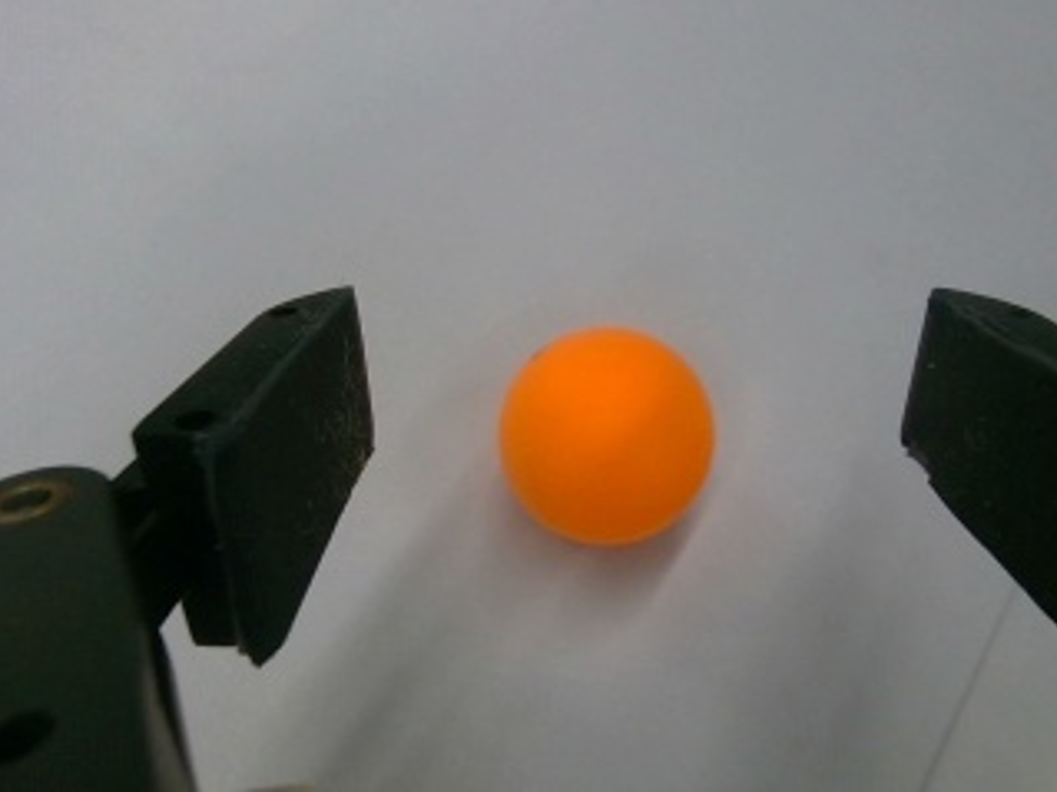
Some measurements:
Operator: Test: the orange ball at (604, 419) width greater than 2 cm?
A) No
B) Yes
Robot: B) Yes
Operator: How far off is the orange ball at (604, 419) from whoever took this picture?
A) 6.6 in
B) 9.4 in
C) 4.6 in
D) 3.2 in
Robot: C) 4.6 in
